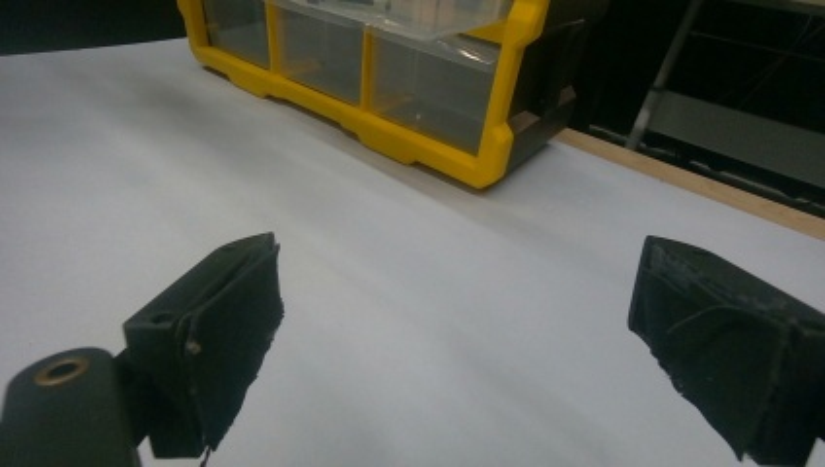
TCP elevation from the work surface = 9.5 centimeters.
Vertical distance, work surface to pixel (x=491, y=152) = 4.0 centimeters.
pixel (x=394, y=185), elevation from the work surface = 0.0 centimeters.
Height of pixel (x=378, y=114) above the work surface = 2.8 centimeters.
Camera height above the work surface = 16.7 centimeters.
